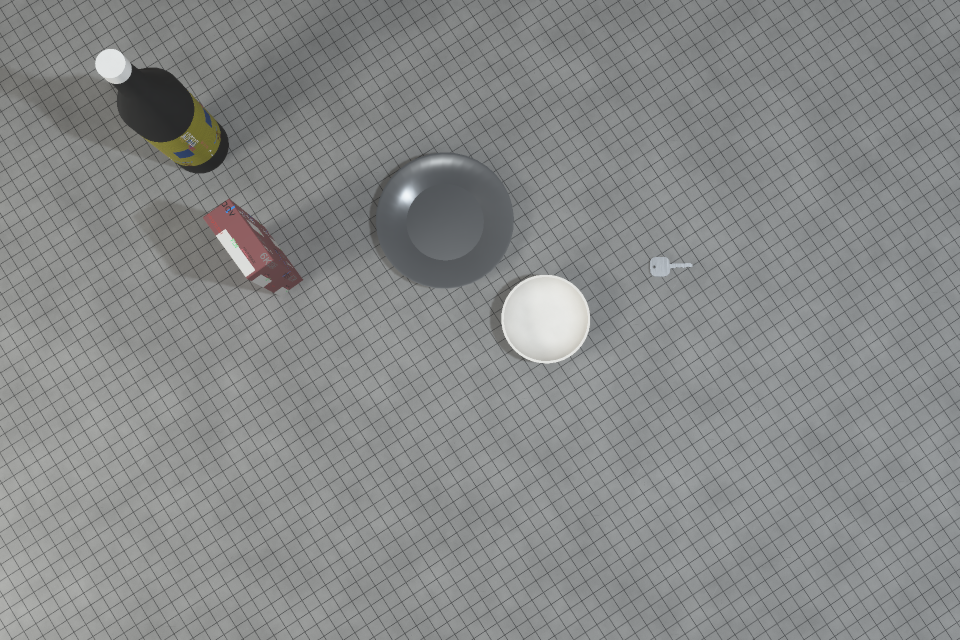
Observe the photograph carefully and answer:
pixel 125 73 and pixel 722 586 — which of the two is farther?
pixel 722 586

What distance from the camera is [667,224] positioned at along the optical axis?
121.9cm

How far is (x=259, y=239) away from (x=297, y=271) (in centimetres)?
17.4

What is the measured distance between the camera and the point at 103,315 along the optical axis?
3.958 ft

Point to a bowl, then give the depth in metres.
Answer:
[545, 319], 1.204 metres

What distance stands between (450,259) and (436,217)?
5.8cm

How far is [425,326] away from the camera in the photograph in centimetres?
120.7

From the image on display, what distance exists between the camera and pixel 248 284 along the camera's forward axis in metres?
1.210

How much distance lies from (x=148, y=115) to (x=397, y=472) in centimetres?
52.1

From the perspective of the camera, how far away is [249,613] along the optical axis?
117.6 centimetres

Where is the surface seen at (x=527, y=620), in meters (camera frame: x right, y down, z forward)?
(0.060, 0.380, 1.176)

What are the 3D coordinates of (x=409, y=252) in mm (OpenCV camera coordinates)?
(-91, -87, 1206)

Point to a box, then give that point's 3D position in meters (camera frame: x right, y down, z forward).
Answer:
(252, 248), at (-0.253, -0.079, 1.035)

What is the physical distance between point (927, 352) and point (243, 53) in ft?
3.210

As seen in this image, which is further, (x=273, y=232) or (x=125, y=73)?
(x=273, y=232)

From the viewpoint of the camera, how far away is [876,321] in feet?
3.967

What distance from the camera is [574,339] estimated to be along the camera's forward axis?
1192mm

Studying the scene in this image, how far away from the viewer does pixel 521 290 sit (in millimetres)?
1194
